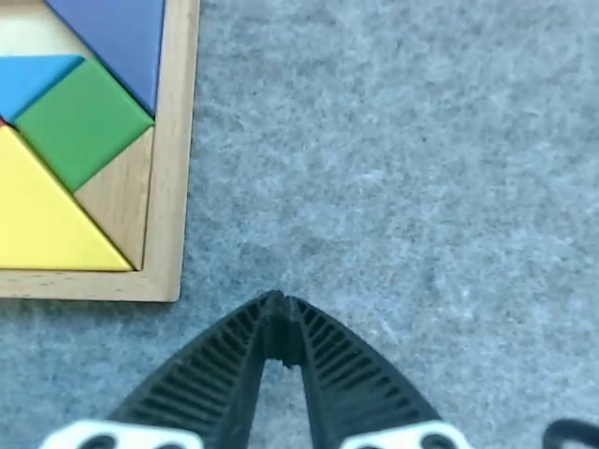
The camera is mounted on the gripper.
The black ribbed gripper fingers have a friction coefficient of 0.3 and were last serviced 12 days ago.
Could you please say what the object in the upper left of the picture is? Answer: It is a wooden tray holding colourful geometric puzzle pieces.
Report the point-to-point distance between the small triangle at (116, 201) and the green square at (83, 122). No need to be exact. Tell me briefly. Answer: Close to 3 cm.
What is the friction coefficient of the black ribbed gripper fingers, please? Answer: It is 0.3.
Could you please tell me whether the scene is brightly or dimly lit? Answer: The scene is brightly lit.
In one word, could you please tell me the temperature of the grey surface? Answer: I can't tell its temperature from the photo.
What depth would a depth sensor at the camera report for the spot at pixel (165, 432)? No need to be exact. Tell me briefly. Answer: Around 8 cm.
